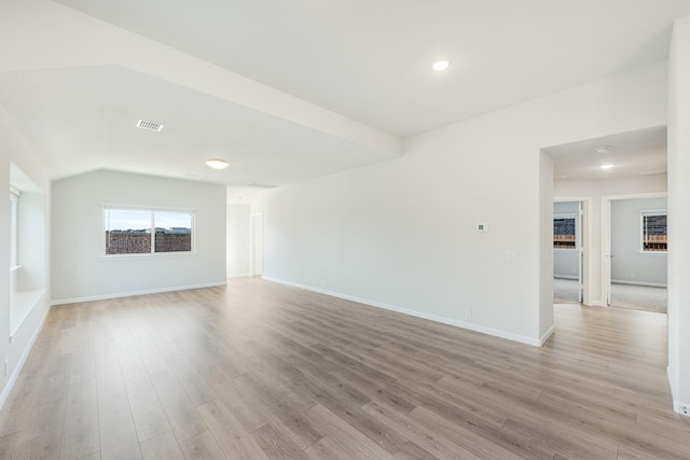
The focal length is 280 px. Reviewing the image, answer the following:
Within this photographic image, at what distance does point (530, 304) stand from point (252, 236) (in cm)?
838

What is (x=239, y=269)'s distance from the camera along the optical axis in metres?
9.66

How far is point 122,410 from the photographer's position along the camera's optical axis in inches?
87.3

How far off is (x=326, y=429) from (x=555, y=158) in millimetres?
4496

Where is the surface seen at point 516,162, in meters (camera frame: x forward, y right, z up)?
(3.69, 2.24, 0.88)

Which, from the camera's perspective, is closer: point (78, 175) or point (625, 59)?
point (625, 59)

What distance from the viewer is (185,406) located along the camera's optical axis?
2.27 meters

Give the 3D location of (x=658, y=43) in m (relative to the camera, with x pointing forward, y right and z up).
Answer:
(2.47, 2.73, 1.63)

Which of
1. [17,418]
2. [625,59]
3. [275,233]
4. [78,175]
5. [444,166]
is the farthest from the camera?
[275,233]

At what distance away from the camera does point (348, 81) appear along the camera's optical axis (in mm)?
3090

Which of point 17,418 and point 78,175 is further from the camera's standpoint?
point 78,175

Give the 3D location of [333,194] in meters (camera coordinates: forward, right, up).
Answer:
(6.33, -0.25, 0.80)

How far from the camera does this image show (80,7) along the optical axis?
2025 millimetres

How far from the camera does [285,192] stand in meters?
7.82

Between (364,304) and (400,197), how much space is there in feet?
7.18

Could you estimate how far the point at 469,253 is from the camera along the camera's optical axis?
13.5 ft

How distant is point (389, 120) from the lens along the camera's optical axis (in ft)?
13.6

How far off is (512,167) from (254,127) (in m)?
3.36

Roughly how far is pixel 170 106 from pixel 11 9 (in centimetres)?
113

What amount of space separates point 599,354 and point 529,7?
12.0 feet

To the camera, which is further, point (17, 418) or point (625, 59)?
point (625, 59)

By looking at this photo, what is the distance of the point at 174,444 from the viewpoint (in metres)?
1.86

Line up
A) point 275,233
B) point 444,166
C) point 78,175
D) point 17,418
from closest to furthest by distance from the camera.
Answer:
point 17,418
point 444,166
point 78,175
point 275,233
